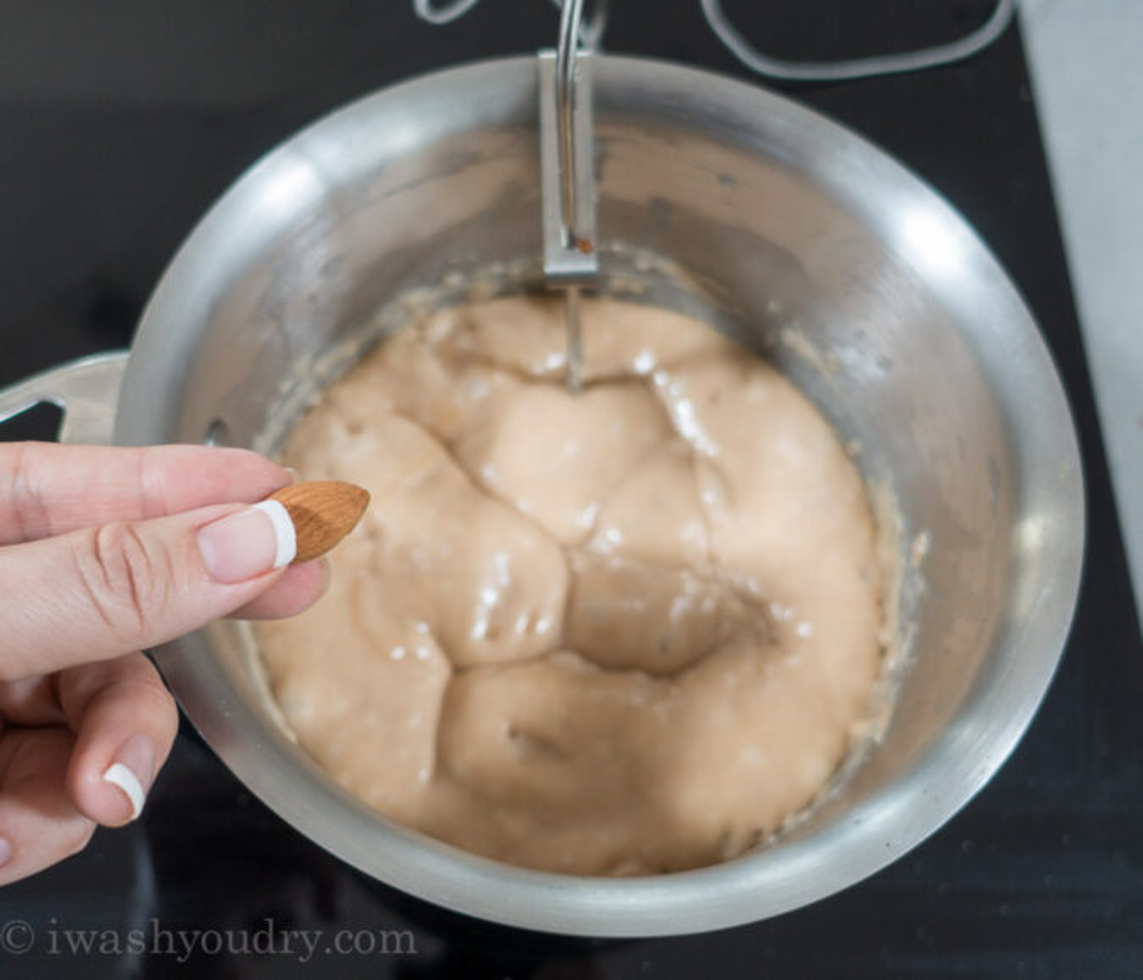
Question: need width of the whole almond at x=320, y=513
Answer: ~1.3 cm

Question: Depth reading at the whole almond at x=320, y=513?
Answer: ~26.7 cm

